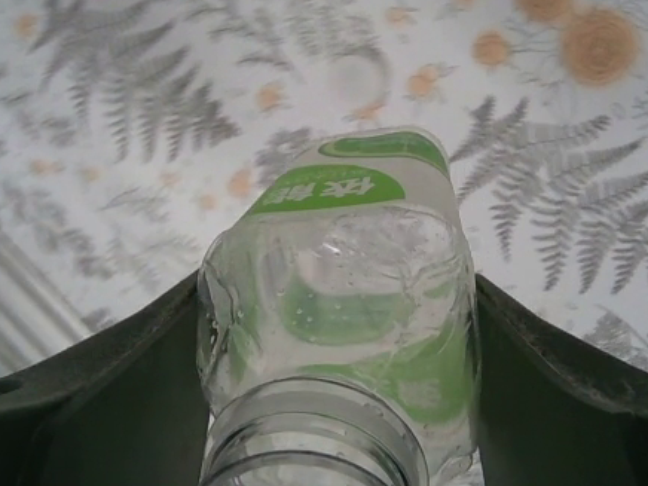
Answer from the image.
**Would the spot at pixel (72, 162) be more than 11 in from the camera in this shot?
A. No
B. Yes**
B

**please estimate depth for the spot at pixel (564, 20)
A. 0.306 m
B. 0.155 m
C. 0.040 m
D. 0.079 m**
A

